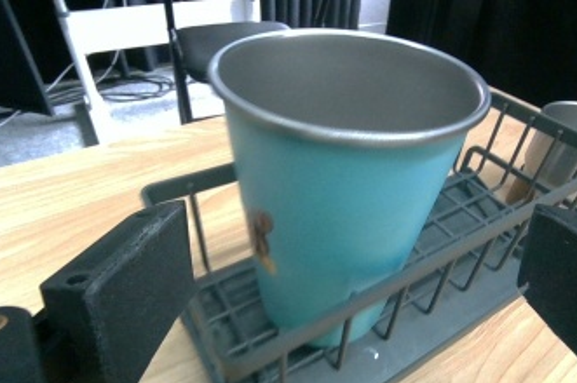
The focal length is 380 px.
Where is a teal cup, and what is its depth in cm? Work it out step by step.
Position in the image: (354, 107)
Opposite edges: (336, 29), (393, 272)
Size in pixels = √((393 - 336)² + (272 - 29)²) = 250 px
Real size ≈ 9.6 cm
Distance = focal length · real size / size in pixels = 380 · 9.6 / 250 = 14.6 cm
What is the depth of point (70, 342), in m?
0.060
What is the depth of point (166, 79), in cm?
187.4
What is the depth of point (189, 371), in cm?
20.2
